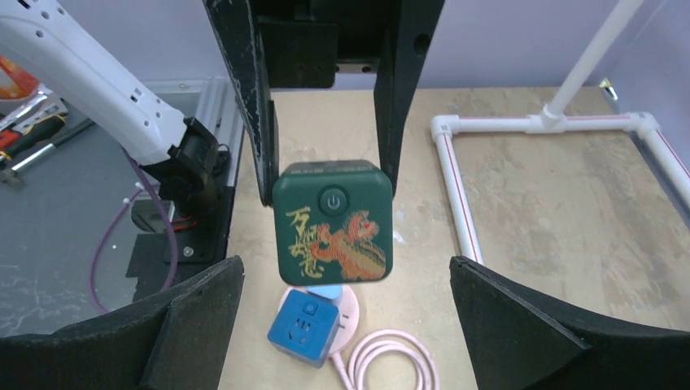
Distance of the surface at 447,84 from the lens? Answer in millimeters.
742 mm
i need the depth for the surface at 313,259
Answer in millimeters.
169 mm
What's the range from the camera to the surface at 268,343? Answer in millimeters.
442 mm
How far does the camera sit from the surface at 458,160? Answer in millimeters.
604 mm
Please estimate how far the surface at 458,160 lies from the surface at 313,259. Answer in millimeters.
488 mm
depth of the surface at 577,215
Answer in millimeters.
548 mm
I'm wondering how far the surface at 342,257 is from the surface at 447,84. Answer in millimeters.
665 mm
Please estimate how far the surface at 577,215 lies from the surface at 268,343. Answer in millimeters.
495 mm
